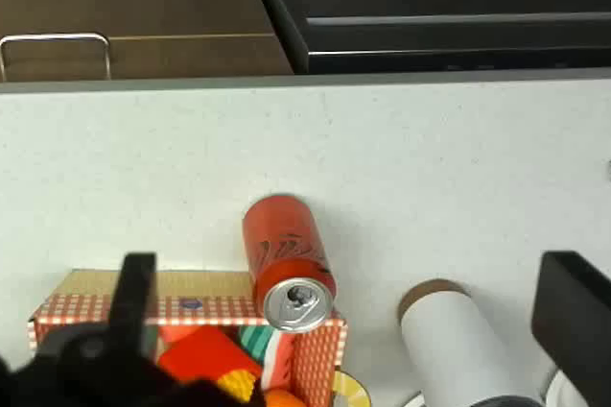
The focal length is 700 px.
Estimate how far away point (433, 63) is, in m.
0.614
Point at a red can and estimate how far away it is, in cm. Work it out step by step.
Position in the image: (290, 268)
Endpoints: (251, 275), (323, 251)
Size in the image = √((323 − 251)² + (275 − 251)²) = 76 px
True size ≈ 6.0 cm
Distance = focal length × true size / size in the image = 700 × 6.0 / 76 = 55.3 cm
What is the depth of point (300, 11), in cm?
74.7
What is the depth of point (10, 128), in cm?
59.0
